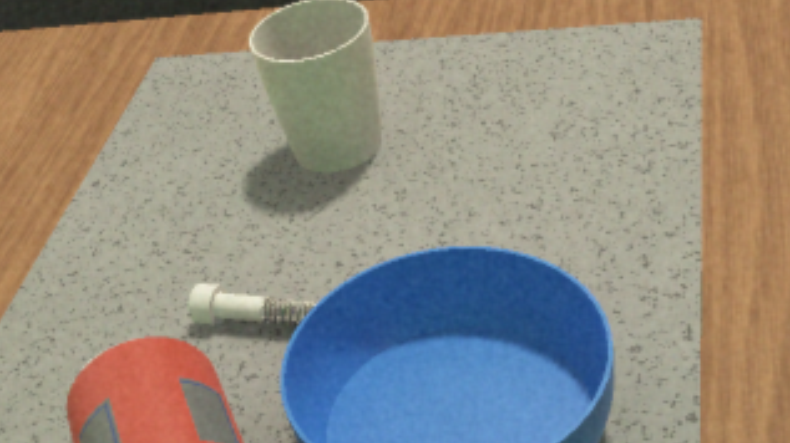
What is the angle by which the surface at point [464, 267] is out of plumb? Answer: roughly 4°
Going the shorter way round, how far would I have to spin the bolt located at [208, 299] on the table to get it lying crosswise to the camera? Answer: roughly 18°
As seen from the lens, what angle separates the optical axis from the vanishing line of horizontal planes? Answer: roughly 38°
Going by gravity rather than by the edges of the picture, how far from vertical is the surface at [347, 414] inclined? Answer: roughly 90°
